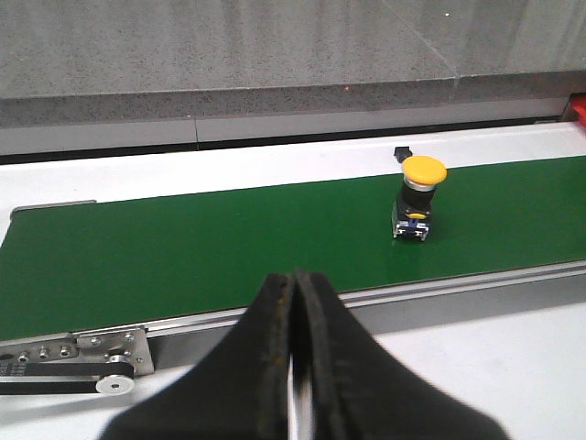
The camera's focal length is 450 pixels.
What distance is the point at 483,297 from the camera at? Estimated at 18.1 inches.
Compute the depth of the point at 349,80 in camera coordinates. About 24.1 inches from the camera.
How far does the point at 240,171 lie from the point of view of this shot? Somewhere near 23.9 inches.
